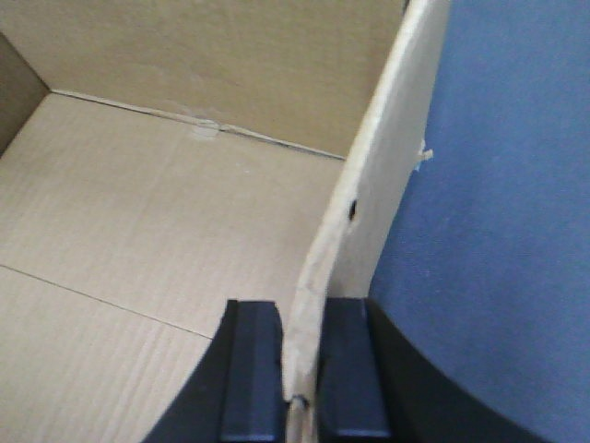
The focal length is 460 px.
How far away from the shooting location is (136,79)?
336 mm

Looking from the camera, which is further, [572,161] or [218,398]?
[572,161]

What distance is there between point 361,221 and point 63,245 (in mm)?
276

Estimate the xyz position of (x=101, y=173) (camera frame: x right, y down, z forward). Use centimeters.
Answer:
(-14.9, -2.5, 35.4)

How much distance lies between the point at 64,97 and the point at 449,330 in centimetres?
36.1

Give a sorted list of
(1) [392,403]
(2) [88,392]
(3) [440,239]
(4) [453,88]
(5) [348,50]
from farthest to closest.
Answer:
(4) [453,88], (3) [440,239], (2) [88,392], (5) [348,50], (1) [392,403]

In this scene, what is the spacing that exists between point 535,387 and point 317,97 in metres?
0.24

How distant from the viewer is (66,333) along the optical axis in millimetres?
305

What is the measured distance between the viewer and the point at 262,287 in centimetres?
30.4

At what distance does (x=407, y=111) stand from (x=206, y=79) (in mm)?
187

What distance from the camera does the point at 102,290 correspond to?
1.032ft

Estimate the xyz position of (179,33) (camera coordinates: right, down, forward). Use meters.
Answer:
(-0.069, -0.103, 0.275)

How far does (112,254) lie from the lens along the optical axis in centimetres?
32.5

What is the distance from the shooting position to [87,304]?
0.31 m

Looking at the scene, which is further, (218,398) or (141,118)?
(141,118)

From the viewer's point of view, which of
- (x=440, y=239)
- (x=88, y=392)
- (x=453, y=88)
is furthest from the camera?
(x=453, y=88)

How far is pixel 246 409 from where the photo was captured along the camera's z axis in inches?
2.92

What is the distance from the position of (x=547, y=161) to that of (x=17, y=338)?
0.41 metres

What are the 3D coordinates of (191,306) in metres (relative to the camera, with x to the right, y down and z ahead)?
(-0.069, 0.067, 0.303)

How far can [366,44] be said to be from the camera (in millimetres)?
229

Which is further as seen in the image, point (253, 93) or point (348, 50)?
point (253, 93)

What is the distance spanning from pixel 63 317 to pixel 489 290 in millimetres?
299

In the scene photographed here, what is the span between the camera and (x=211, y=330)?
0.29m
